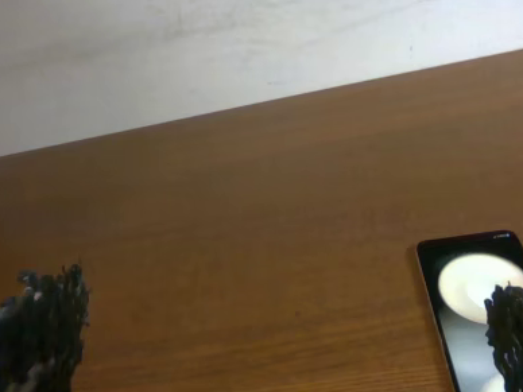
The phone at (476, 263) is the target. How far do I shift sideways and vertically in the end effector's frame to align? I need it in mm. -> You'd move 123 millimeters right and 125 millimeters down.
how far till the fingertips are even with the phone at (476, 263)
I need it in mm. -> Approx. 161 millimeters.
